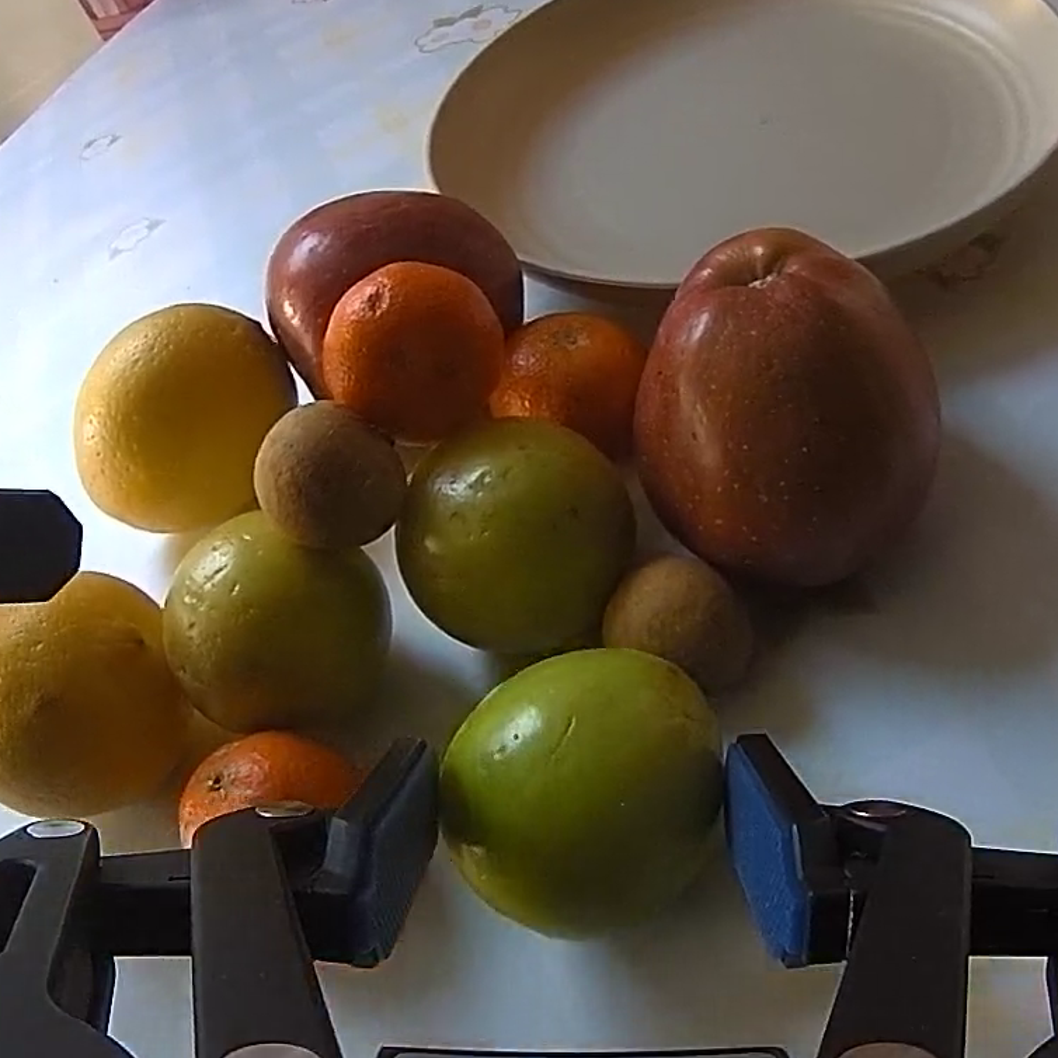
Operator: Moving sideways, through which edge could the cream plate at (852, 90) leave the frame after the shorter trip: right or left? Return JSON.
Robot: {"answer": "right"}
Operator: To get the cream plate at (852, 90) out of the picture by the shortest sideways route, do I slide it left or right? Return JSON.
Robot: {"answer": "right"}
